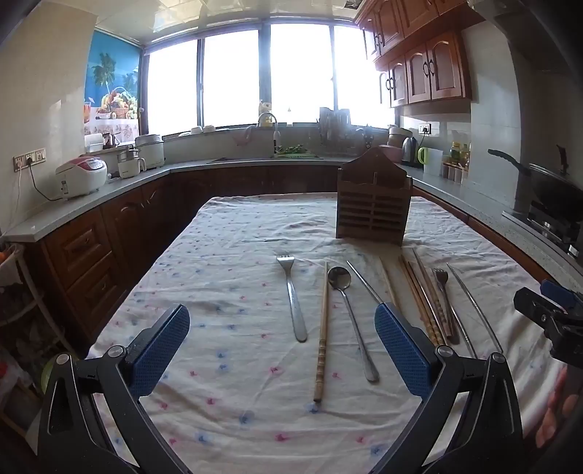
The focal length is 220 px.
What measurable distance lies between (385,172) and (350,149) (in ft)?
4.74

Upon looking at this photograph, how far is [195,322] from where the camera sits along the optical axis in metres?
0.24

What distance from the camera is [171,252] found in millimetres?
398

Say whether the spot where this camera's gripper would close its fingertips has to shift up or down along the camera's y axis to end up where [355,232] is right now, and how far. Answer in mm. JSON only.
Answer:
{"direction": "up", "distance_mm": 49}

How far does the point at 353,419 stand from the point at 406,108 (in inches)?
82.43

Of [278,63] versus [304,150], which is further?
[278,63]

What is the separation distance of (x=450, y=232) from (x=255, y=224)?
50.1 cm

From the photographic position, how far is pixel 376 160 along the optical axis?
1.368 feet

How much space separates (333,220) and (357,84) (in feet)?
6.49

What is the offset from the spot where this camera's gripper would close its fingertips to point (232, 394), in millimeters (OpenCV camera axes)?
(-42, 102, 30)

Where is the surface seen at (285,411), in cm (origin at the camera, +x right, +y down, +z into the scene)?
(0.4, 14.2, 14.7)

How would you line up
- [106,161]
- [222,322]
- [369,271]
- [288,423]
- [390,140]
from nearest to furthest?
[288,423] → [222,322] → [369,271] → [106,161] → [390,140]

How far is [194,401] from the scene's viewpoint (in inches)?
5.91

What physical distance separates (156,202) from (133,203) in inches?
9.63

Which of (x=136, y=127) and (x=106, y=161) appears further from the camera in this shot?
(x=136, y=127)

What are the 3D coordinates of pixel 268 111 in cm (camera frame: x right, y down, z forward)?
(-10.8, -112.4, 175.7)

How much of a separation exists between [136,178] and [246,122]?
4.005 ft

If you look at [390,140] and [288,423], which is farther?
[390,140]

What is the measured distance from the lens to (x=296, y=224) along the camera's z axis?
51.1 centimetres

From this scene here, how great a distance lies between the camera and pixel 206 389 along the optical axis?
0.16 m

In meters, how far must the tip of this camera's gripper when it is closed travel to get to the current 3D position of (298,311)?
0.14

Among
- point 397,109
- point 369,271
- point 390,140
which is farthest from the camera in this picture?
point 397,109

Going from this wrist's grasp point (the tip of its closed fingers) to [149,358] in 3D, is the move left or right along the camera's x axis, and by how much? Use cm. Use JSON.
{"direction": "left", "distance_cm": 4.9}

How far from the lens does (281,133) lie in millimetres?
1785

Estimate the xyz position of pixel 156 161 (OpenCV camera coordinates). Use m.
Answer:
(-1.040, -0.656, 1.608)

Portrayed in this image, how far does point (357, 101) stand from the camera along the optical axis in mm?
1789

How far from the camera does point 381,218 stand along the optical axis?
0.40 metres
